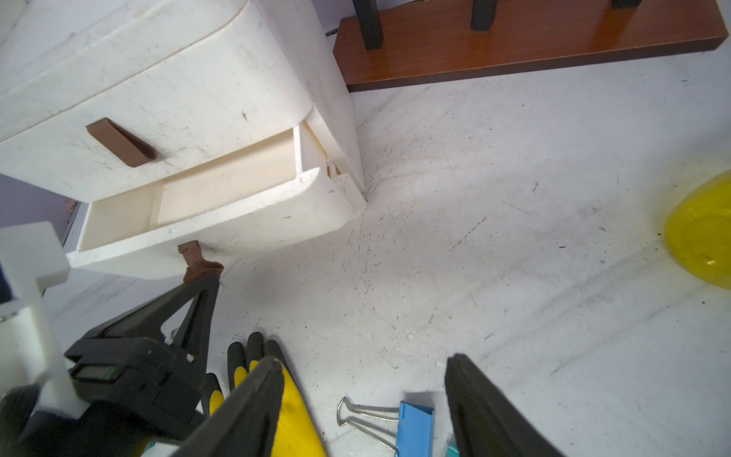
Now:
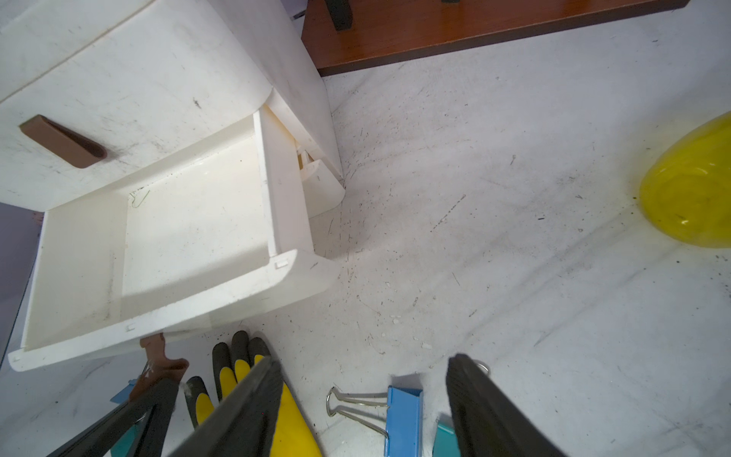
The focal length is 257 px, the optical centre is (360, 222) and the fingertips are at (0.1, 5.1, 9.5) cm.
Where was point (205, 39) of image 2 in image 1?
[261, 60]
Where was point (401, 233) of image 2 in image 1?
[420, 249]
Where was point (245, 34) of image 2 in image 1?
[294, 55]
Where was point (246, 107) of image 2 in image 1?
[287, 121]
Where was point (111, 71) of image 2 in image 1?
[176, 83]
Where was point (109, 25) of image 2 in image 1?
[182, 45]
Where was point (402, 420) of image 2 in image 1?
[412, 437]
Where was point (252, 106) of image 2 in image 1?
[293, 120]
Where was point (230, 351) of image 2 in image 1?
[245, 351]
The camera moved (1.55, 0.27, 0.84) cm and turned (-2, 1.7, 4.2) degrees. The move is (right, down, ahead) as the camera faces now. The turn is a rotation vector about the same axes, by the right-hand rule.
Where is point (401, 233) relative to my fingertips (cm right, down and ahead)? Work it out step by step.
Match in image 1: (420, 249)
Lens distortion: small
Corrected for the turn = (420, 249) rotated by (2, -1.7, -4.2) degrees = (413, 236)
Parallax in x = 413 − 401 = 12 px
Pixels from centre = 413 − 360 = 53 px
Depth = (focal length × move right − pixels from centre × move ahead) ÷ parallax = (257 × 1.55 − 53 × 0.84) ÷ 12 = (398.35 − 44.52) ÷ 12 = 353.83 ÷ 12 = 29.5 cm
Right of the camera ≈ 4.7 cm
Down from the camera ≈ 1.1 cm
Offset = (right, down, depth) − fingertips = (4.7, 1.1, 29.5) − (0.1, 5.1, 9.5) = (4.6, -4.0, 20.0) cm
Is that point where the fingertips would close? no
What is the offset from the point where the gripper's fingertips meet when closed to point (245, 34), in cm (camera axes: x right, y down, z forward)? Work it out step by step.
Match in image 1: (294, 55)
Lens distortion: small
Corrected for the turn = (294, 55) rotated by (2, -1.7, -4.2) degrees = (271, 46)
Parallax in x = 271 − 245 = 26 px
Pixels from centre = 271 − 360 = -89 px
Depth = (focal length × move right − pixels from centre × move ahead) ÷ parallax = (257 × 1.55 − (-89) × 0.84) ÷ 26 = (398.35 − (-74.76)) ÷ 26 = 473.11 ÷ 26 = 18.2 cm
Right of the camera ≈ -8.2 cm
Down from the camera ≈ -12.4 cm
Offset = (right, down, depth) − fingertips = (-8.2, -12.4, 18.2) − (0.1, 5.1, 9.5) = (-8.3, -17.5, 8.7) cm
Is that point where the fingertips would close? no
